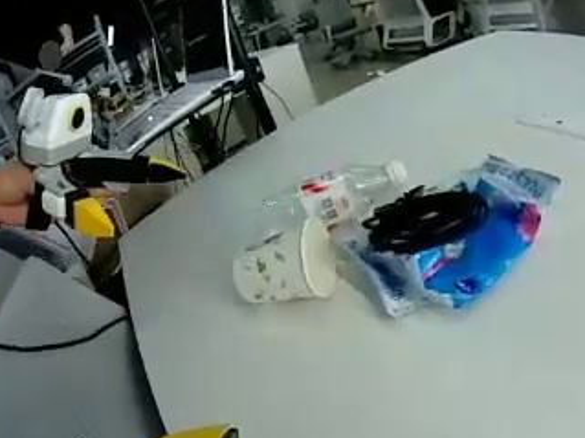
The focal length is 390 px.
Euclidean distance the spot at (457, 325) to the bottle at (340, 195): 18.5 cm
depth reading for the spot at (536, 396): 19.0 cm
the bottle at (340, 195) distance from lens: 39.8 cm
camera range to the spot at (202, 204): 65.1 cm
